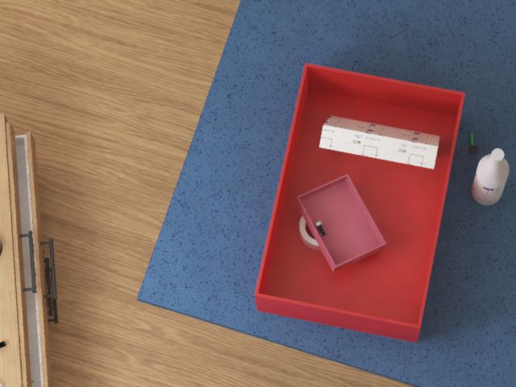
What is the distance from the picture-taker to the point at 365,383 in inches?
199.57

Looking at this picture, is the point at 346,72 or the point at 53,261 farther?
the point at 53,261

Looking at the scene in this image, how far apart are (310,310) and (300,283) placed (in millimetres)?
156

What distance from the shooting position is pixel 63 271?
519.6 cm

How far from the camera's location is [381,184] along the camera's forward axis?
4472 mm

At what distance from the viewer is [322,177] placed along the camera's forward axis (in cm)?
448.3

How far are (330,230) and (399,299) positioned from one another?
241 millimetres

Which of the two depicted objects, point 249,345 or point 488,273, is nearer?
point 488,273

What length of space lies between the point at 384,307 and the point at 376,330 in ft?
0.267

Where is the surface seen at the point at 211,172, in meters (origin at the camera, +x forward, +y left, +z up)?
(4.501, 0.117, 0.052)

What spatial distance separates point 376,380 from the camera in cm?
507.0

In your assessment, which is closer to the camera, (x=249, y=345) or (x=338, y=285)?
(x=338, y=285)

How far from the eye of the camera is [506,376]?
4.327 metres

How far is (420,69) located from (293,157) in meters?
0.403

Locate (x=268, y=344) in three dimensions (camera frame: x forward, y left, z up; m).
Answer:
(5.111, -0.031, -0.434)

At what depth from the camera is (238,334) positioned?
5123 mm

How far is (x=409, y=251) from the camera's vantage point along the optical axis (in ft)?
14.505
